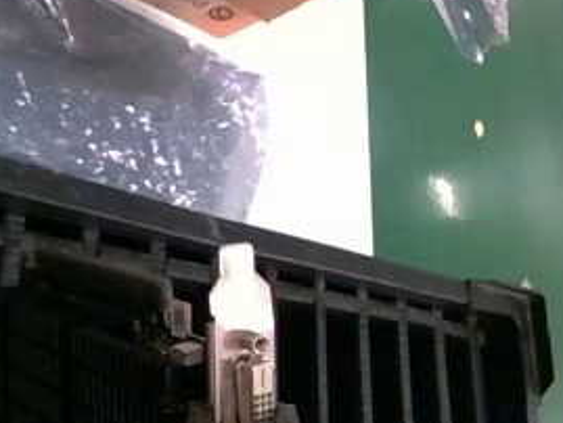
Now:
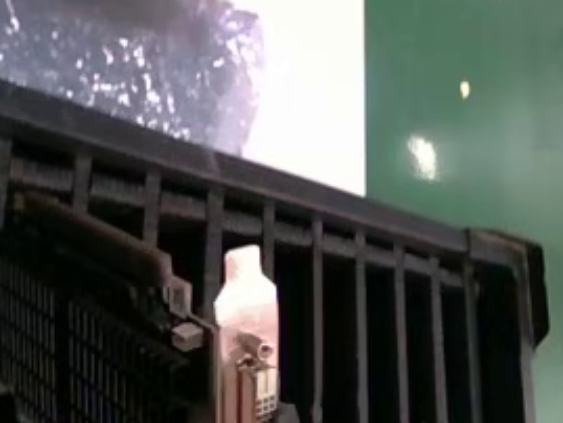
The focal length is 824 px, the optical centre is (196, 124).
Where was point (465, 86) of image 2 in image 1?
[479, 126]
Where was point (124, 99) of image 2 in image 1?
[132, 164]
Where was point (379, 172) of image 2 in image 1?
[396, 214]
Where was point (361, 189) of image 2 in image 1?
[368, 240]
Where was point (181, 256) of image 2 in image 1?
hidden
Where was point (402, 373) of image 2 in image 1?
out of view
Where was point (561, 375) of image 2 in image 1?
out of view
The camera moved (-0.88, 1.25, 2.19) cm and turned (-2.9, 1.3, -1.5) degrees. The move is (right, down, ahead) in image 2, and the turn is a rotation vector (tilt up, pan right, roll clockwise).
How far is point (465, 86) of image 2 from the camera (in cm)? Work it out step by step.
Same point in image 1: (479, 126)
Lens distortion: small
Without the rotation = (479, 126) rotated by (2.9, -1.3, 1.5) degrees = (459, 92)
Shift in x = 459 − 465 = -6 px, too small to triangulate
Depth by eye ≈ 247.2 cm
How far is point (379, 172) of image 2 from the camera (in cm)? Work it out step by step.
Same point in image 1: (396, 214)
Lens distortion: small
Without the rotation = (396, 214) rotated by (2.9, -1.3, 1.5) degrees = (374, 177)
Shift in x = 374 − 379 = -5 px, too small to triangulate
Depth by eye ≈ 207.1 cm
